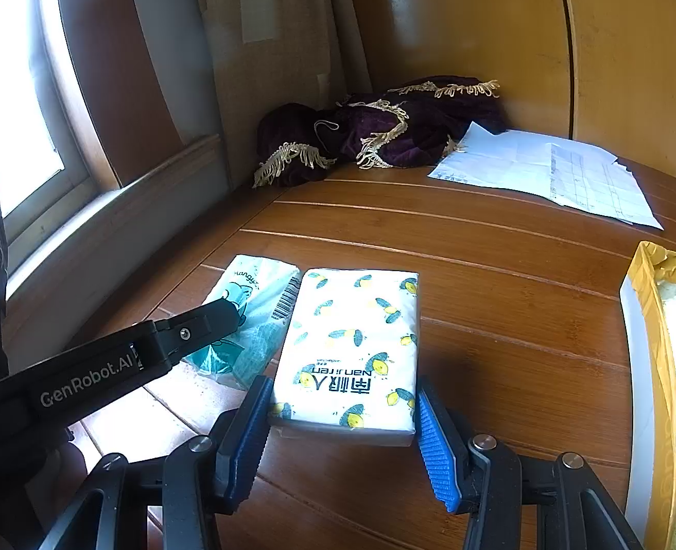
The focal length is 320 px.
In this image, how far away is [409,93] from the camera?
458mm

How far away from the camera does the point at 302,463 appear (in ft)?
0.446

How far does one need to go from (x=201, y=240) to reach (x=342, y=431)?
0.310 m

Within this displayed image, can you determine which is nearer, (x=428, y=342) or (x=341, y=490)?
(x=341, y=490)

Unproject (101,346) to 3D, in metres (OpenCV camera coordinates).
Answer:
(-0.067, 0.019, 0.070)

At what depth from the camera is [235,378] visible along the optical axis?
14.3cm

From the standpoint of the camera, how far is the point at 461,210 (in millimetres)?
284

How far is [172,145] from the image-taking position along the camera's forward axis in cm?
34.3

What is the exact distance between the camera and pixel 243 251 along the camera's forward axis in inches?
11.80

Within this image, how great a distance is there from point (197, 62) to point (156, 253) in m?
0.266

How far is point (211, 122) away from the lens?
0.386 m

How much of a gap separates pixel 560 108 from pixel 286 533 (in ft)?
2.170

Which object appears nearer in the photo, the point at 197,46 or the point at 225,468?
the point at 225,468

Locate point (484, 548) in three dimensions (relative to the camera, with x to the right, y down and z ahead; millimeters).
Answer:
(28, 50, 38)

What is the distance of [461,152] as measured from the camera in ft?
1.310

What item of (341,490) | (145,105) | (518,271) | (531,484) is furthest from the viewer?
(145,105)

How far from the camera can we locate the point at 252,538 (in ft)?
0.350

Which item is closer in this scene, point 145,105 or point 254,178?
point 145,105

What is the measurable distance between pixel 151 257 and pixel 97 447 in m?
0.248

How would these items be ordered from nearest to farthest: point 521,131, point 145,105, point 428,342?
1. point 428,342
2. point 145,105
3. point 521,131

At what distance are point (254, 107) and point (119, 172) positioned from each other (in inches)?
8.03

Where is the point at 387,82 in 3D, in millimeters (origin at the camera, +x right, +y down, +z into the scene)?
(96, -383, 539)

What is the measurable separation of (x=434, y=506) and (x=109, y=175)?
1.409ft
